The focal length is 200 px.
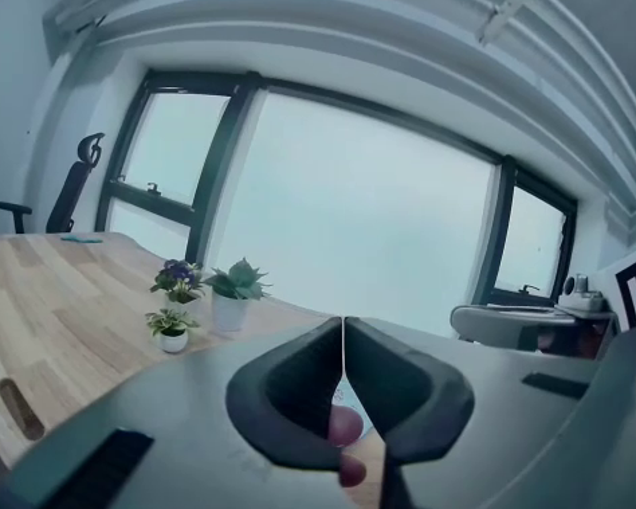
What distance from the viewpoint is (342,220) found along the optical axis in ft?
3.482

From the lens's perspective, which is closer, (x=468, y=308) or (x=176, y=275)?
(x=468, y=308)

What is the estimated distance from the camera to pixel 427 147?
958mm

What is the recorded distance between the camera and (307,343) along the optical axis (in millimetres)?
85

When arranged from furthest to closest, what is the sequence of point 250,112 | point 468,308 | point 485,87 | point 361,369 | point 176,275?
1. point 250,112
2. point 485,87
3. point 176,275
4. point 468,308
5. point 361,369

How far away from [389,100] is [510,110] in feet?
2.136

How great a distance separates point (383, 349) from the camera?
8.0 cm

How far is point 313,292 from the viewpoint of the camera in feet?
3.711

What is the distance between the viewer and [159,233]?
1.106m

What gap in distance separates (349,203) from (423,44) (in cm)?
89.3

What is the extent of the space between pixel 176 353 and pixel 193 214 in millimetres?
864

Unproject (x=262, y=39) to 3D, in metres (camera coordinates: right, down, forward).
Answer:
(-0.292, -0.966, 0.611)

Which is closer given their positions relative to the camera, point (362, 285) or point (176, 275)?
point (176, 275)

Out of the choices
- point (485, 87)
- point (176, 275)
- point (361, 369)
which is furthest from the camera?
point (485, 87)

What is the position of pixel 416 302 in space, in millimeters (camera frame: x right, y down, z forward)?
(567, 297, 1104)

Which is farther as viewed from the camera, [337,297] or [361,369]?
[337,297]

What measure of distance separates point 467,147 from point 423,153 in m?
0.289

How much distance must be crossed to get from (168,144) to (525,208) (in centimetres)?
240.9

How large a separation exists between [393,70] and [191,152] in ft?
3.915

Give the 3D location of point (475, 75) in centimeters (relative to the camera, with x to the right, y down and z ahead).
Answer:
(76.2, -84.9, 57.0)

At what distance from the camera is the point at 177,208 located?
3.424ft

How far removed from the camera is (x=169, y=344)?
13.25 inches

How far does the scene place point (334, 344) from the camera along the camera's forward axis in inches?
4.09
